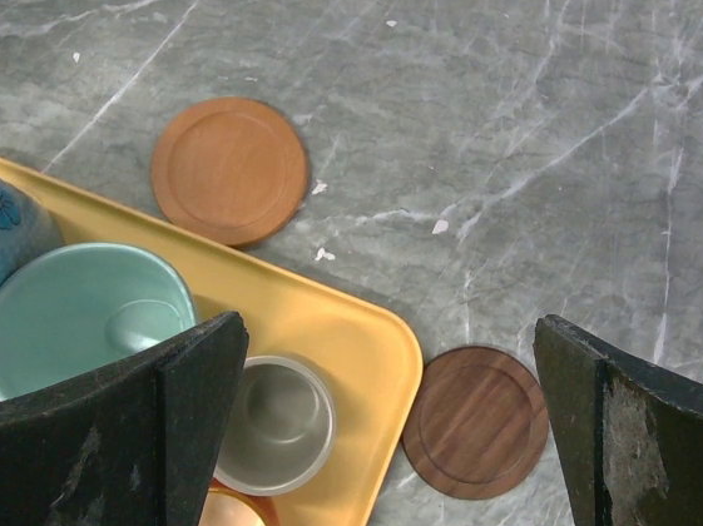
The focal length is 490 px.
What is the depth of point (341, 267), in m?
0.298
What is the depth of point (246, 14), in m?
0.303
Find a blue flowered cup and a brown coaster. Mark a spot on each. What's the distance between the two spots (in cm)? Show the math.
Blue flowered cup: at (29, 232), depth ≈ 23.6 cm
Brown coaster: at (478, 423), depth ≈ 29.5 cm
Offset across the image ≈ 25.1 cm
Depth offset = 29.5 - 23.6 = 5.9 cm
Total distance = sqrt(offset across the image^2 + depth offset^2) = sqrt(25.1^2 + 5.9^2) = 25.8 cm
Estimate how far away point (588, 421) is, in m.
0.106
